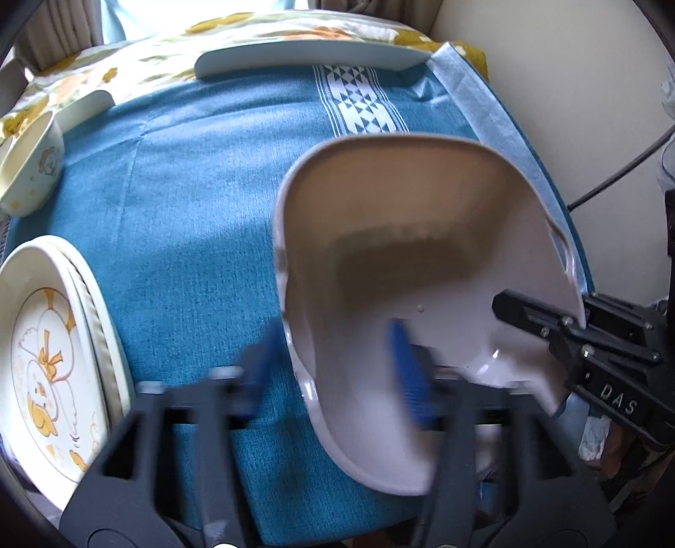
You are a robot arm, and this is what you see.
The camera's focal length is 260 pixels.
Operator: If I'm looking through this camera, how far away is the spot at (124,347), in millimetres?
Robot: It's about 104 mm away.
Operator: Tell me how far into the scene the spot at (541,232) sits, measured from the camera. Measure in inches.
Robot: Maybe 4.5 in.
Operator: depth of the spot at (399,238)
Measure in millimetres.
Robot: The depth is 156 mm.
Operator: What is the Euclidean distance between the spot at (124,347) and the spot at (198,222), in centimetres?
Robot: About 8.9 cm apart.
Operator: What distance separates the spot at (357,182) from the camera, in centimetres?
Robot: Its depth is about 13.1 cm.
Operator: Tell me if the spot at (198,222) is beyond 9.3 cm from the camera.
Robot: Yes.
